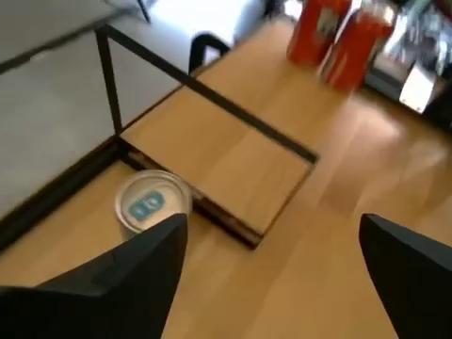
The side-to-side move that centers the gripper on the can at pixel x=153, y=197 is seven centimetres to the left.
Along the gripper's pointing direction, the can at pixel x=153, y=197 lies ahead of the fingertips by ten centimetres.
